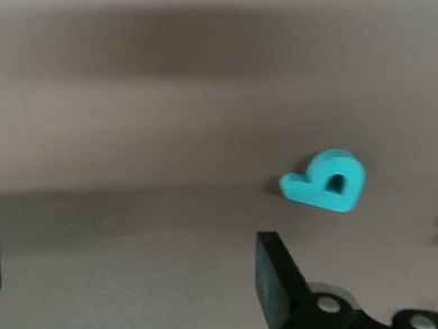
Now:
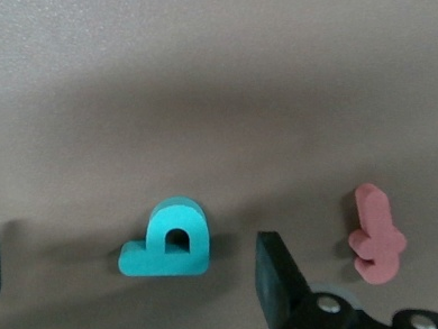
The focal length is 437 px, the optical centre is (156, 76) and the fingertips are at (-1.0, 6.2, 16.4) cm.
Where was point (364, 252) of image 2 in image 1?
out of view
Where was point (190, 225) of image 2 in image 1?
[352, 175]
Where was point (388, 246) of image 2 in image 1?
out of view
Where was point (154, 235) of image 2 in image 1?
[320, 174]
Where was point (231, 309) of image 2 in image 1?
[339, 245]
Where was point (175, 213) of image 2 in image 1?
[343, 163]
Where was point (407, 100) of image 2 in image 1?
out of view
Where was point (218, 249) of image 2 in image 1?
[364, 198]
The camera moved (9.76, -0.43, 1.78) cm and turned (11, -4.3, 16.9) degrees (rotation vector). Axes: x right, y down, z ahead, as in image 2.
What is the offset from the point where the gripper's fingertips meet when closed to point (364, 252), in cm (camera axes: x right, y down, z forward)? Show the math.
Match in image 1: out of view, so can't triangulate
Estimated depth: about 15.3 cm
Right of the camera = (x - centre x) * depth / focal length = (364 - 156) * 15.3 / 437 = 7.3 cm
Down from the camera = (y - centre y) * depth / focal length = (252 - 76) * 15.3 / 437 = 6.2 cm
From the fingertips = (right, down, depth) - fingertips = (7.3, 6.2, 15.3) - (-1.0, 6.2, 16.4) = (8.3, 0.0, -1.1) cm
Between the fingers? no
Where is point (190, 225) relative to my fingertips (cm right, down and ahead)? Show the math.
Match in image 1: (352, 175)
Lens distortion: small
Corrected for the turn = (352, 175) rotated by (-11, 4.3, -16.9) degrees = (440, 199)
Shift in x = 440 - 190 = 250 px
Pixels from centre = 440 - 156 = 284 px
Depth = (focal length * move right - pixels from centre * move ahead) / shift = (437 * 9.76 - 284 * 1.78) / 250 = (4265.12 - 505.52) / 250 = 3759.6 / 250 = 15.0 cm
Right of the camera = (x - centre x) * depth / focal length = (190 - 156) * 15.0 / 437 = 1.2 cm
Down from the camera = (y - centre y) * depth / focal length = (225 - 76) * 15.0 / 437 = 5.1 cm
From the fingertips = (right, down, depth) - fingertips = (1.2, 5.1, 15.0) - (-1.0, 6.2, 16.4) = (2.2, -1.1, -1.4) cm
Between the fingers? maybe
